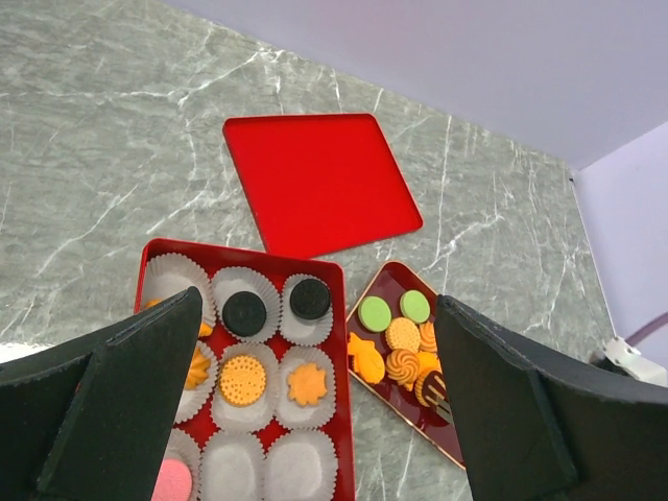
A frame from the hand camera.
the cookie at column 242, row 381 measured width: 1.8 inches
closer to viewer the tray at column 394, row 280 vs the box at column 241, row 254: The box
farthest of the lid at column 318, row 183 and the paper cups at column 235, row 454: The lid
